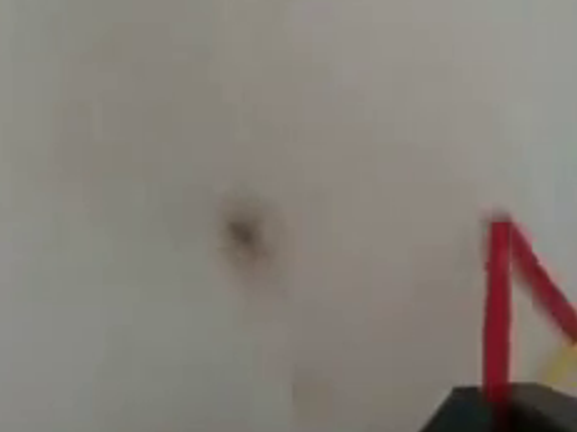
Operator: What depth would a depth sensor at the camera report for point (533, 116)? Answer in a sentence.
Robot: Its depth is about 5.7 in.
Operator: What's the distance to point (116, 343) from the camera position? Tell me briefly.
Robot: Maybe 4.7 in.
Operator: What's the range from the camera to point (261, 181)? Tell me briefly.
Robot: Approximately 5.2 in.
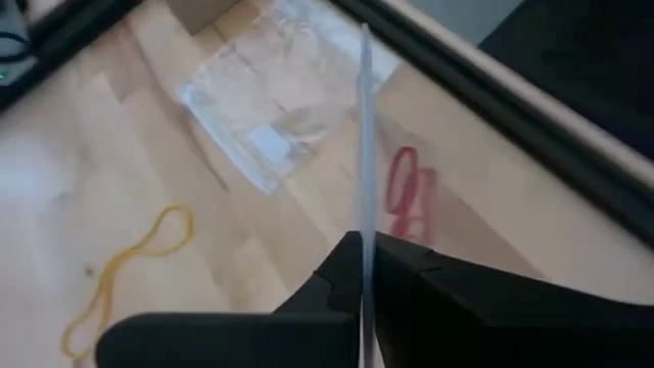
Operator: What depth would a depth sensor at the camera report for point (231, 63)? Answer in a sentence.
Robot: Its depth is about 12.8 in.
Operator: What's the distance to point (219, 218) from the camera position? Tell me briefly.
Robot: Maybe 10.6 in.
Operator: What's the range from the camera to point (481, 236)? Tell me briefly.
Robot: Approximately 8.4 in.
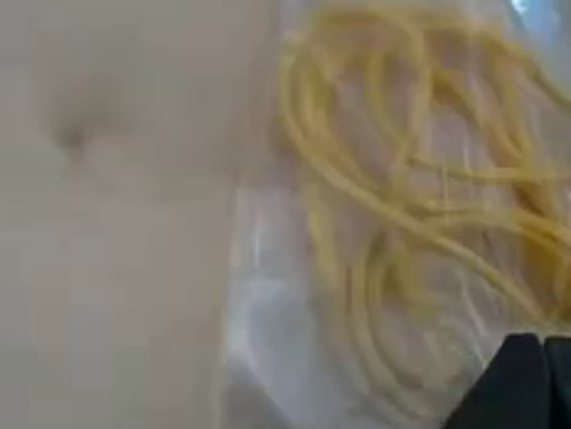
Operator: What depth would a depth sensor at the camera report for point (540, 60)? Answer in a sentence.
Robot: Its depth is about 5.3 in.
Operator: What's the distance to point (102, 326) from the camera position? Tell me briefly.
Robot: Maybe 4.2 in.
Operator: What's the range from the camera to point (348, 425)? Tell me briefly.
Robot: Approximately 4.1 in.
